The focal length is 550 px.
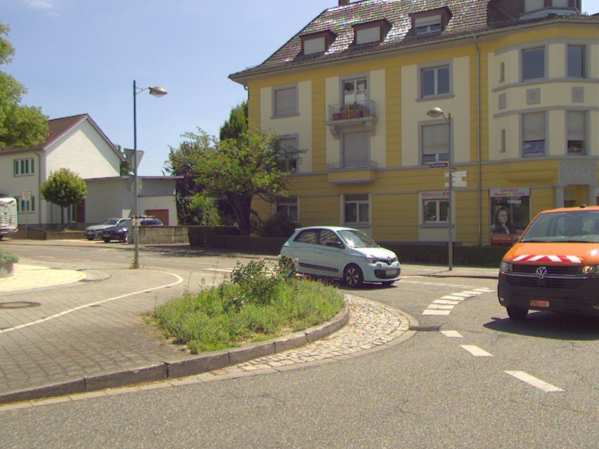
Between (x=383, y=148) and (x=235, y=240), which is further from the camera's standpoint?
(x=383, y=148)

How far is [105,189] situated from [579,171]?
1273 inches

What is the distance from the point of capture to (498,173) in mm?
27682

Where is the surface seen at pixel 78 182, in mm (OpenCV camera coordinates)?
(-15800, -2897, 38629)

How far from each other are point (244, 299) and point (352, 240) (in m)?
7.88

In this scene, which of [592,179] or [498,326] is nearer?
[498,326]

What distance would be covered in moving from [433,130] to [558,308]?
20.3 meters

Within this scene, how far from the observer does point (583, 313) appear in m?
9.77

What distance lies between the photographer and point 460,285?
46.8 ft

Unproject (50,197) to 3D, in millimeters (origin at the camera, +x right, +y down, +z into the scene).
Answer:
(-17243, -1782, 37302)

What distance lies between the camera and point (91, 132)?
158 ft

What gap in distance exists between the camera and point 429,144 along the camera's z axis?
29.6 meters

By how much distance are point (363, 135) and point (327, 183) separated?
10.9 feet

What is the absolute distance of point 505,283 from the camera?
30.8 ft

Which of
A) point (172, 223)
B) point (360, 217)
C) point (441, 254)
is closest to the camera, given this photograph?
point (441, 254)

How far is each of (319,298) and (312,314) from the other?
1.35m

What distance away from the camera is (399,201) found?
98.7ft

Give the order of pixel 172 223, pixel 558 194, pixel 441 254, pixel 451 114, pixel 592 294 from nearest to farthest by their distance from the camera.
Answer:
pixel 592 294, pixel 441 254, pixel 558 194, pixel 451 114, pixel 172 223

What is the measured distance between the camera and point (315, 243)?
50.0ft

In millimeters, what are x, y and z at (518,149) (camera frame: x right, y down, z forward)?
(10653, -3516, 26846)

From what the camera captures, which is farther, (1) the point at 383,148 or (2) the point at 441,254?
(1) the point at 383,148

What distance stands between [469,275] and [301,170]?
17.0 meters

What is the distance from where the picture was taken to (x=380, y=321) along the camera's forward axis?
8.85 meters
